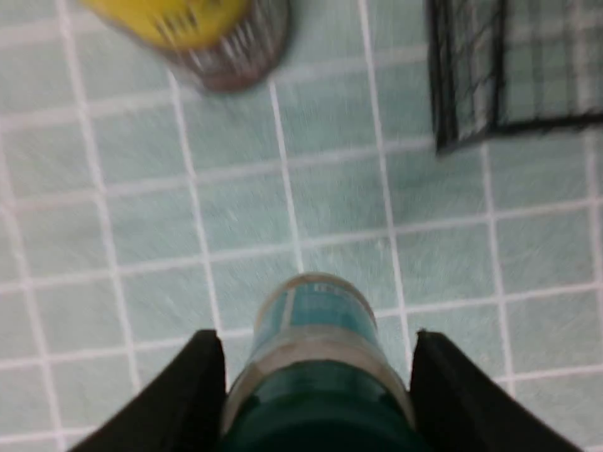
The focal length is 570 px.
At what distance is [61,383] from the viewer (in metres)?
0.31

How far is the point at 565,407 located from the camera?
28.6cm

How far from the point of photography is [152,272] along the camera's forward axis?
300 mm

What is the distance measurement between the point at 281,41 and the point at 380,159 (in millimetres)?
74

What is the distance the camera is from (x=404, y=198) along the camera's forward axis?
0.937ft

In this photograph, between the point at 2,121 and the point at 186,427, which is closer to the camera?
the point at 186,427

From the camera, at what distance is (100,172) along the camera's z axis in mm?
299

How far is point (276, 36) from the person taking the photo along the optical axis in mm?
248

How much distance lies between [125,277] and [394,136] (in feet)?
0.52

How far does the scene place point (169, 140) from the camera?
11.57 inches

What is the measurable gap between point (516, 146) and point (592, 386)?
126 millimetres

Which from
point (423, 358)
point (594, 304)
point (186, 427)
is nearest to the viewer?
point (186, 427)

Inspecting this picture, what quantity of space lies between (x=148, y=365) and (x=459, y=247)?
0.572 feet

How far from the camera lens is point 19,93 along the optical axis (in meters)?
0.30

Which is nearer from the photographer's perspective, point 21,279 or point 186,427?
point 186,427

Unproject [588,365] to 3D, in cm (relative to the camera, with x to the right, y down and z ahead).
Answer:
(14.4, 7.0, 28.4)

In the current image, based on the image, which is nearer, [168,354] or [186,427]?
[186,427]

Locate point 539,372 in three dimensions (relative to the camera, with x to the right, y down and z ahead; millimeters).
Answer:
(120, 74, 286)

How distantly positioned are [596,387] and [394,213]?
13.4cm

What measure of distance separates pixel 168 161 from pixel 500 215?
6.74 inches

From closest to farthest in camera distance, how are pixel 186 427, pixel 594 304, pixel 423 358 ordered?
pixel 186 427 < pixel 423 358 < pixel 594 304

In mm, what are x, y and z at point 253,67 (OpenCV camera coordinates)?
(-20, -67, 242)

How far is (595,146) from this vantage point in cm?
27.5
